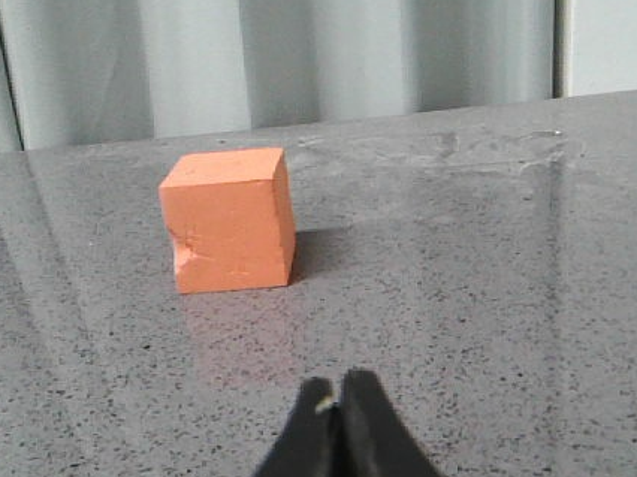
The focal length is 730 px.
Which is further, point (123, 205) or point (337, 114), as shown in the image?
point (337, 114)

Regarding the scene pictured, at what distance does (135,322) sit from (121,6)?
0.421 meters

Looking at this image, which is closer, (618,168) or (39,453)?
(39,453)

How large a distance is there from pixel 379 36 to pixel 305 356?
0.450 meters

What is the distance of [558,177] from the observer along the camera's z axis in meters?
0.511

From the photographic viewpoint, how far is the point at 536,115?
0.667 metres

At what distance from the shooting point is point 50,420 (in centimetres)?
30.3

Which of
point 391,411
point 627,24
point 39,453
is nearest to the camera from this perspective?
point 391,411

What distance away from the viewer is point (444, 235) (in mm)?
437

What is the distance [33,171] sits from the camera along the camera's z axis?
66.3 cm

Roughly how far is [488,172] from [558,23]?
249 mm

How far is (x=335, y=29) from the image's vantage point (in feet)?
2.290

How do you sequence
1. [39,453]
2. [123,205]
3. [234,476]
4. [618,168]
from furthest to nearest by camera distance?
[123,205] > [618,168] > [39,453] > [234,476]

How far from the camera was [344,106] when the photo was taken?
2.394ft

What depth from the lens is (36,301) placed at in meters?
0.412

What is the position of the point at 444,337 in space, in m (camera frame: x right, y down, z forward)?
(0.057, 0.044, 0.330)

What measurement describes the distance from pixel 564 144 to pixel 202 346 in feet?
1.187

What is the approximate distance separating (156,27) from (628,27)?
44.3 cm

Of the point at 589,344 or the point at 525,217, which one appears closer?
the point at 589,344

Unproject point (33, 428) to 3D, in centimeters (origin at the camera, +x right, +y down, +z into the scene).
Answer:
(-11.4, 7.6, 30.0)

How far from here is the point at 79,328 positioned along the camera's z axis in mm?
377

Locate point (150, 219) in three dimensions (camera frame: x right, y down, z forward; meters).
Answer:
(-0.118, -0.014, 0.520)

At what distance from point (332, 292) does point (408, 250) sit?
0.062 metres
